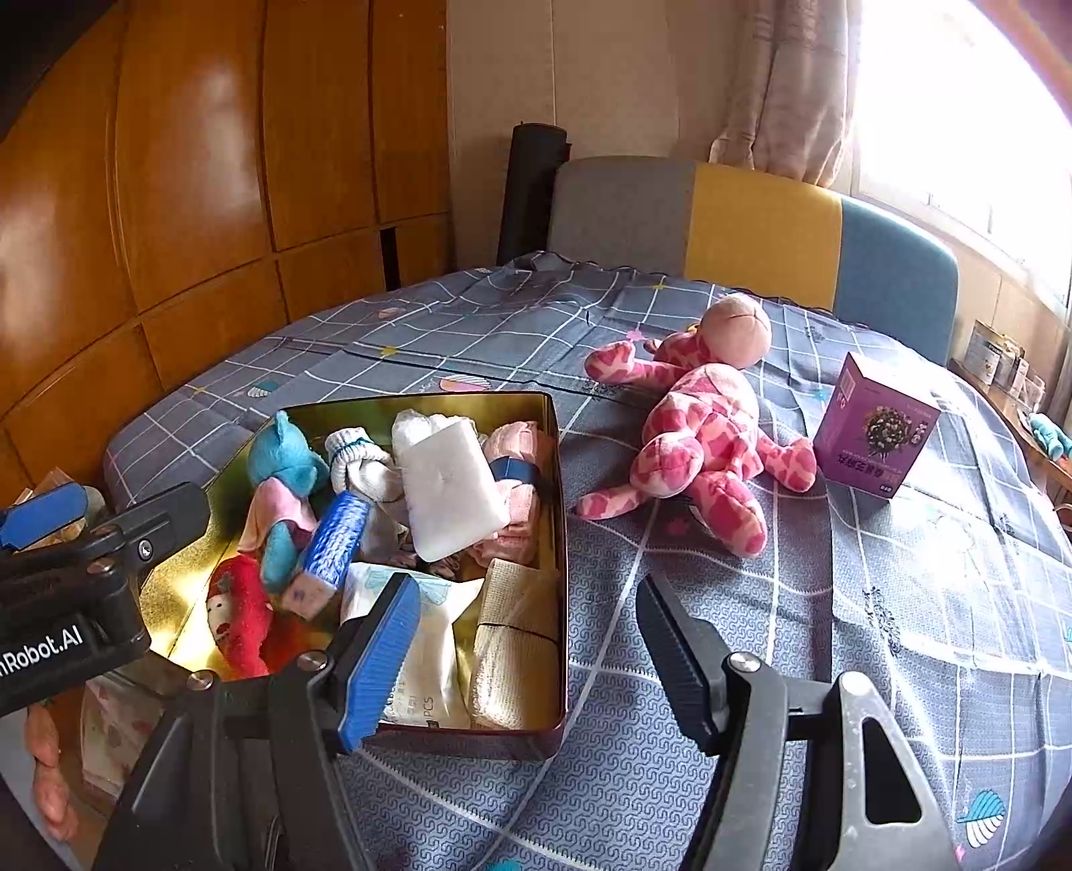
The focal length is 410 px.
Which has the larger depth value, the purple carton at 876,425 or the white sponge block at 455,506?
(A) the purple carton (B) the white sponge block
A
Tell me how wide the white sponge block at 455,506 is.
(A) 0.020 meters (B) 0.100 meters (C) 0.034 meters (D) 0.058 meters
D
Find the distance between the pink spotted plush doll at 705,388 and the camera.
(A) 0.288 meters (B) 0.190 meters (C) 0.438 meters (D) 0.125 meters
A
